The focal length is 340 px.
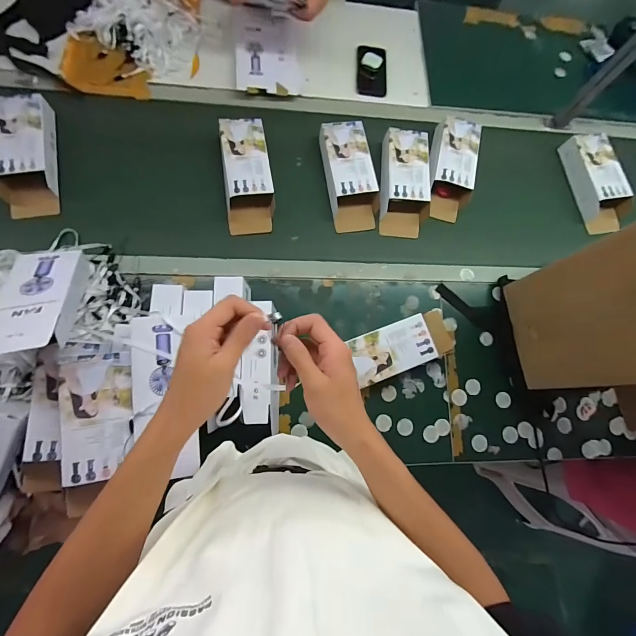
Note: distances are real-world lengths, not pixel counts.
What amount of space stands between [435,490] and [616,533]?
0.59 m

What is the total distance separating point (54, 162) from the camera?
713 mm

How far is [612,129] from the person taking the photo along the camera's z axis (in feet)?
3.06

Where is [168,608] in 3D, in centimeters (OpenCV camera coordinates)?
(-10.3, 20.0, 23.1)

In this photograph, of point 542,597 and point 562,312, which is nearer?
point 562,312

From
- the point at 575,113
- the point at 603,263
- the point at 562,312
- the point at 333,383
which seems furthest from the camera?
the point at 575,113

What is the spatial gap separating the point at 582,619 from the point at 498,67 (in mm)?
1894

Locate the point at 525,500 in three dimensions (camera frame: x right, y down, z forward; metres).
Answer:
(0.763, 0.671, 1.235)

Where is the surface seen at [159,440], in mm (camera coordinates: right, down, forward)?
(-137, 105, 289)

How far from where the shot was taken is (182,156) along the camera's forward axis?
3.007 ft

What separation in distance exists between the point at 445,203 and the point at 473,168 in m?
0.09

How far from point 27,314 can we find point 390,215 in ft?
2.28

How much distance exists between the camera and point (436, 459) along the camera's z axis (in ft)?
2.29

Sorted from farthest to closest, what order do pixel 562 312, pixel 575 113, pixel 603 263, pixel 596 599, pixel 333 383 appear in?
pixel 596 599 → pixel 575 113 → pixel 562 312 → pixel 603 263 → pixel 333 383

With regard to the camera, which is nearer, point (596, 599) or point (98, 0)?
point (98, 0)

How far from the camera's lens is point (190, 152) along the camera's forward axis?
0.92 metres

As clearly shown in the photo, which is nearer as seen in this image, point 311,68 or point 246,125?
point 246,125

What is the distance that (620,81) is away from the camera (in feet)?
3.20

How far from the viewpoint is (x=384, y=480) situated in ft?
1.04

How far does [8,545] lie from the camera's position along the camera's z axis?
0.61 meters

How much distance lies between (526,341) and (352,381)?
1.667 ft

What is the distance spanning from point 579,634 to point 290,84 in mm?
2019

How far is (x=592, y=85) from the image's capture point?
77.6 centimetres
